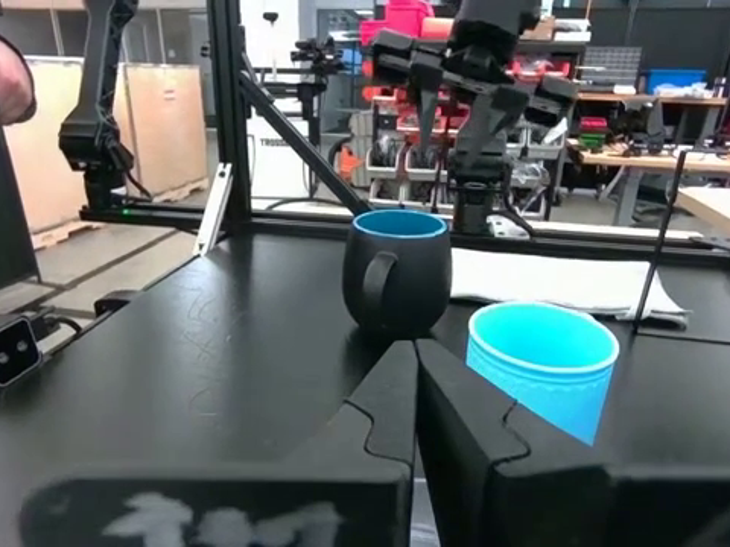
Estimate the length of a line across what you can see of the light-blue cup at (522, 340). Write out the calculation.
True size ~ 8.8 cm
Edges: (476, 313), (607, 391)
Apparent size = sqrt((607 - 476)**2 + (391 - 313)**2) = 152 px
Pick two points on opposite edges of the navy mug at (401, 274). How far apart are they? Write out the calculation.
True size ~ 9.9 cm
Edges: (342, 274), (450, 274)
Apparent size = 450 - 342 = 108 px
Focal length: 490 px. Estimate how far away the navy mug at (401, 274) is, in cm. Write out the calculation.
Distance from the camera = focal length * true size / apparent size = 490 * 9.9 / 108 = 44.9 cm
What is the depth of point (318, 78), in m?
3.468
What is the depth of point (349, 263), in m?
0.454
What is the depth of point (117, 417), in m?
0.361
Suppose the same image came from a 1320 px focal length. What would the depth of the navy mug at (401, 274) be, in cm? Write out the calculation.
Distance from the camera = focal length * true size / apparent size = 1320 * 9.9 / 108 = 121.0 cm
